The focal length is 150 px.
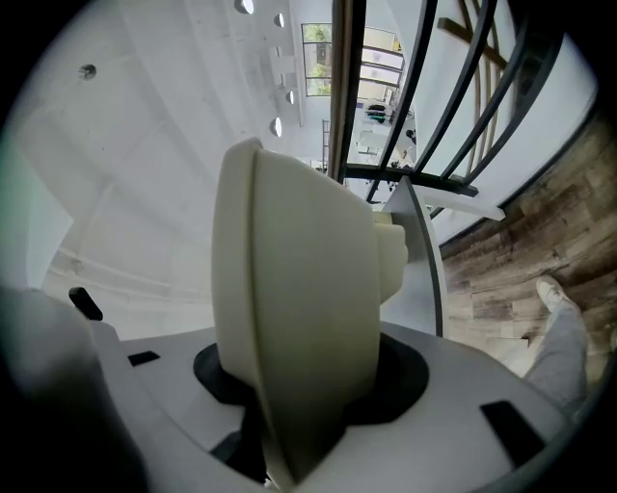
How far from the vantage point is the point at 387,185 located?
3646mm

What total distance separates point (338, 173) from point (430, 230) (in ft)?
1.382

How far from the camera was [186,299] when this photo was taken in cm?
220.9

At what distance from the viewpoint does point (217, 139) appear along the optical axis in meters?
2.674

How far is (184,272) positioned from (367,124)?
8581 millimetres

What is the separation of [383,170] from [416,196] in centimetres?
22.0

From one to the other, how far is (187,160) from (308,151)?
14.247 feet

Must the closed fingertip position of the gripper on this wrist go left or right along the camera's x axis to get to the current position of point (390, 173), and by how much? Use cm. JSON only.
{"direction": "right", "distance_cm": 37.2}

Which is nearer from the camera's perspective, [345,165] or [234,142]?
[345,165]

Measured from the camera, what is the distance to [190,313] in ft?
7.364

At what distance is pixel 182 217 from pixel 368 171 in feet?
10.335

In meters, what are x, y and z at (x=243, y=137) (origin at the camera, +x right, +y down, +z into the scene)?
(-1.928, -3.204, 3.425)

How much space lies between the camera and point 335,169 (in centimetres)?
56.5

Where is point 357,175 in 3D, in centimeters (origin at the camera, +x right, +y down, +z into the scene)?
(21.5, -32.1, 59.9)

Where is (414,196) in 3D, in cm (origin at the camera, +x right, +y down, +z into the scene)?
(34.9, -16.7, 41.0)

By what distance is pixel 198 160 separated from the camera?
2.381 m

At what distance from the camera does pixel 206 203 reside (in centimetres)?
283.1

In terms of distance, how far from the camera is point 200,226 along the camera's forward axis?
2673 mm

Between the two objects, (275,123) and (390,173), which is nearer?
(390,173)

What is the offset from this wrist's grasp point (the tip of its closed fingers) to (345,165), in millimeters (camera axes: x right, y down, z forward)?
(157, -394, 443)

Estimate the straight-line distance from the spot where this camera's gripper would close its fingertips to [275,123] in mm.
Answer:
4421

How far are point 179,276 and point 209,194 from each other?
6.370 feet

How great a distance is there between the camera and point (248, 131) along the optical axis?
3500 mm
